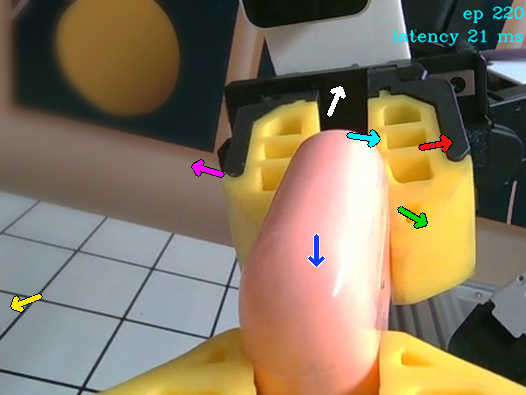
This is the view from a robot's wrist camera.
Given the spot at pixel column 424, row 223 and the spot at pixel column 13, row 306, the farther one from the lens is the spot at pixel column 13, row 306.
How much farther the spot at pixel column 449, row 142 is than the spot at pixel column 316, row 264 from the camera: 5.5 cm.
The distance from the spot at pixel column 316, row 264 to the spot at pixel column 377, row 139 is 7.2 cm.
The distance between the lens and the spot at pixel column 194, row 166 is 77.7 cm.
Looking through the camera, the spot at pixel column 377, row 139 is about 13.5 cm away.
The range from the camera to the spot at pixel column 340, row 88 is 17.1 cm.
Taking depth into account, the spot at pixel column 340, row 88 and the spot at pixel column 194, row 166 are 62.0 cm apart.
